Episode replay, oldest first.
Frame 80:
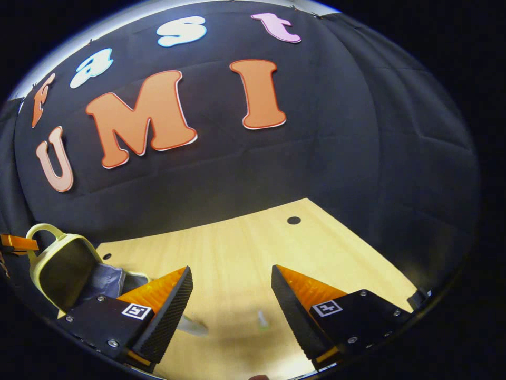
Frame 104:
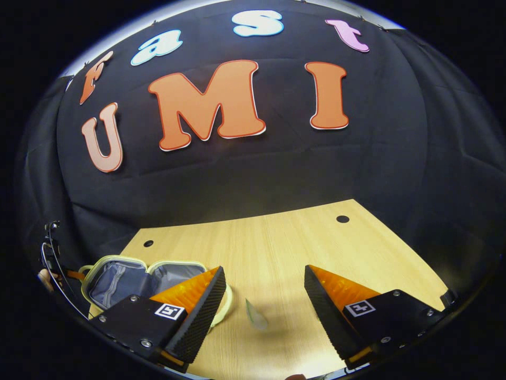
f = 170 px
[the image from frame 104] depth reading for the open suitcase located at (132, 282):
12.9 inches
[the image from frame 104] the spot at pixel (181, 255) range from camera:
20.7 inches
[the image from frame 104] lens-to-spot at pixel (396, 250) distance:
14.0 inches
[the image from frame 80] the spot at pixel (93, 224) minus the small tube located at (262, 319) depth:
8.7 inches
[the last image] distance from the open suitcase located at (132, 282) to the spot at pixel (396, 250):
32.2 inches
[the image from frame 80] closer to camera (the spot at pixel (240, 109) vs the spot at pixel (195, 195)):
the spot at pixel (240, 109)
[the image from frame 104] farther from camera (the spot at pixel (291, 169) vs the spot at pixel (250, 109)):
the spot at pixel (291, 169)
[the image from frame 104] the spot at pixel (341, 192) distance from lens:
25.7 inches
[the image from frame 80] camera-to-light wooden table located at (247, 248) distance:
19.9 inches
